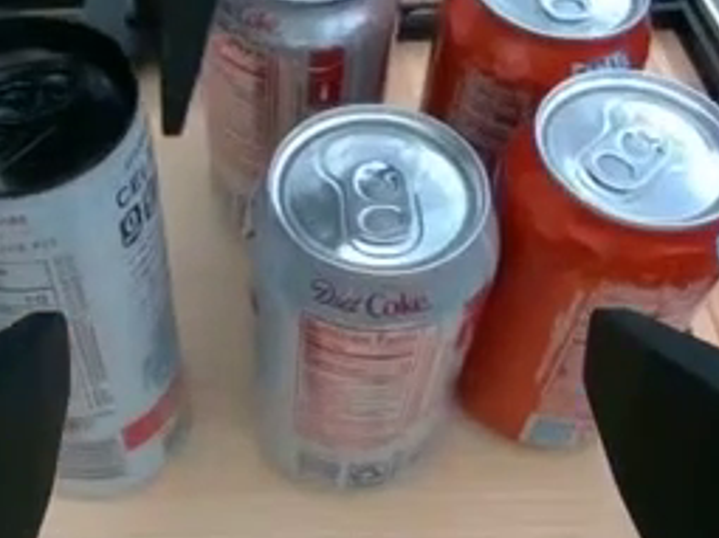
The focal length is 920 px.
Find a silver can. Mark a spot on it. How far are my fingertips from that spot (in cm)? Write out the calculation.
Where the fingertips would meet: at (338, 341), depth ≈ 10.9 cm
Silver can: at (376, 223), depth ≈ 22.6 cm
Ahead = object depth - fingertip depth = 22.6 - 10.9 = 11.7 cm
Right of the fingertips ≈ 2.1 cm
Down from the fingertips ≈ -0.9 cm
Straight-line distance = √(ahead² + right² + down²) = √(11.7² + 2.1² + (-0.9)²) = 11.9 cm
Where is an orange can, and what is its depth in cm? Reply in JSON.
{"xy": [545, 7], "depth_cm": 28.0}
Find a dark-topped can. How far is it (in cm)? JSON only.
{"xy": [12, 119], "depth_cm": 20.3}
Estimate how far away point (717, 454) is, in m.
0.08
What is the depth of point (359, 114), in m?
0.25
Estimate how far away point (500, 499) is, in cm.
30.3
